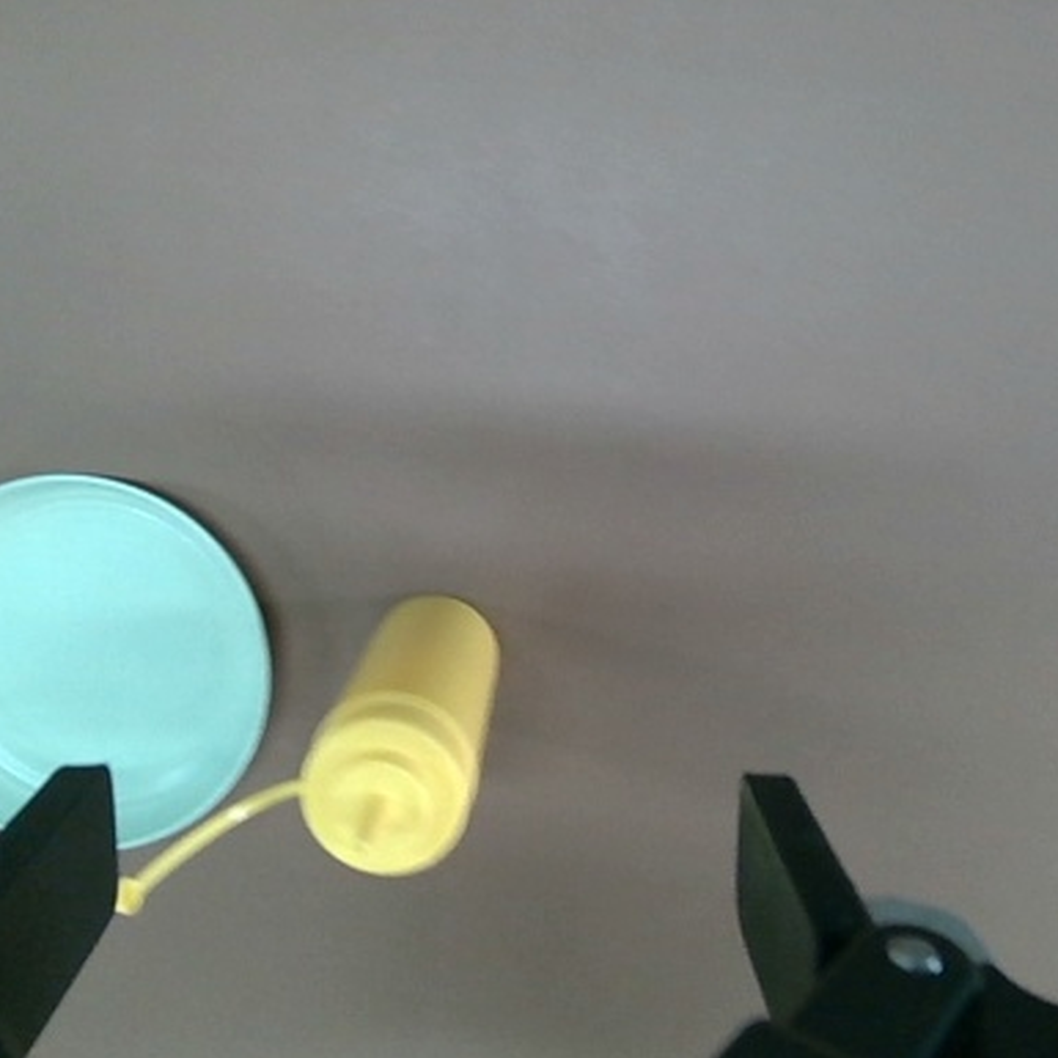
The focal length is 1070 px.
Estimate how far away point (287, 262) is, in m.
0.537
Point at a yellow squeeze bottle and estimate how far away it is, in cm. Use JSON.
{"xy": [394, 765], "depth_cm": 38.1}
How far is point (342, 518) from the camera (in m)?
0.549
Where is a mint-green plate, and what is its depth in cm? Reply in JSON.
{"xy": [75, 622], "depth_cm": 55.4}
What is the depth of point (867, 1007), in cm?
9.7
